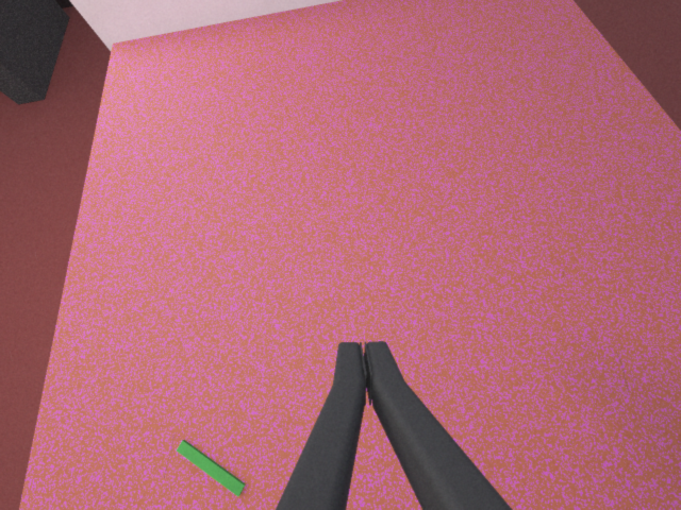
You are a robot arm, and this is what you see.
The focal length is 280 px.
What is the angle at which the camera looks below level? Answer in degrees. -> 69
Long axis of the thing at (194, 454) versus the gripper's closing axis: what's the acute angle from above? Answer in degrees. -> 29
